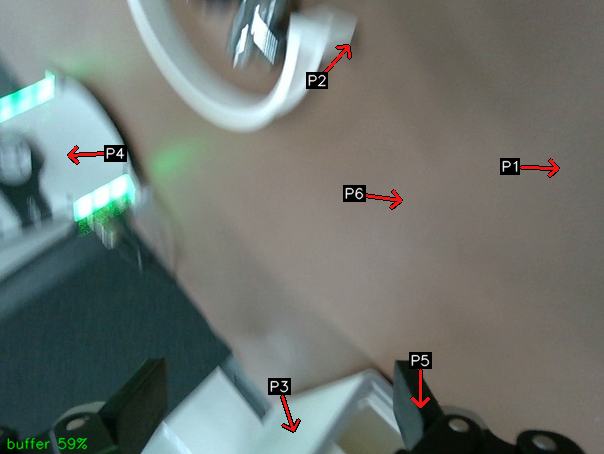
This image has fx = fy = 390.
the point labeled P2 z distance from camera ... 20.8 cm.
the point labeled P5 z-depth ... 11.5 cm.
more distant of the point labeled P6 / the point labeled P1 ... The point labeled P6.
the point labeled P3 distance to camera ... 44.6 cm.
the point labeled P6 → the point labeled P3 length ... 33.2 cm.
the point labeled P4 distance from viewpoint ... 45.4 cm.
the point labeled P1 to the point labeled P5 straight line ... 13.0 cm.
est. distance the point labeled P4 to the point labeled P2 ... 38.8 cm.
